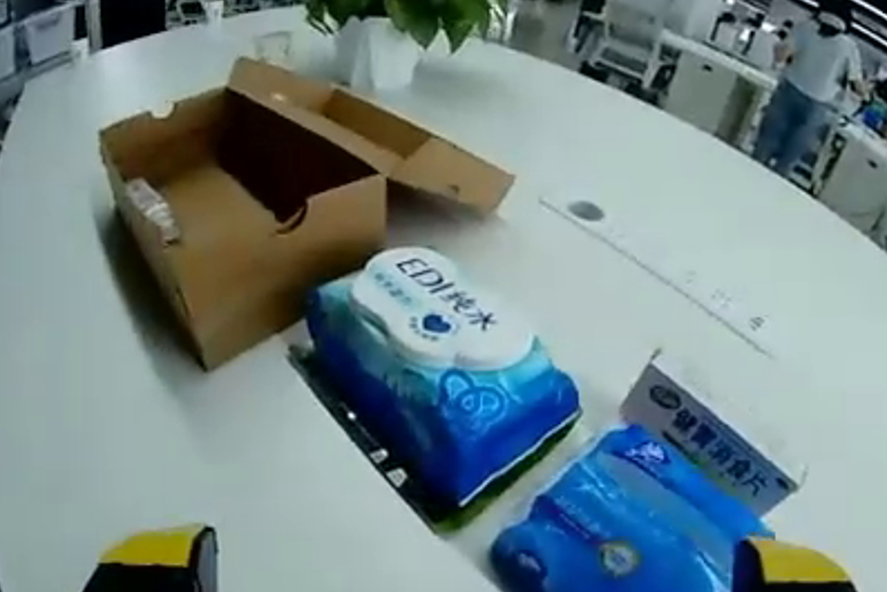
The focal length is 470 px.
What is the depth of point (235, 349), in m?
0.279
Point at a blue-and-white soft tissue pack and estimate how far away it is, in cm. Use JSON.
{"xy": [445, 371], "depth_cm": 22.2}
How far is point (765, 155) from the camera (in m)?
2.225
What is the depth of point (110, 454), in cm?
21.3
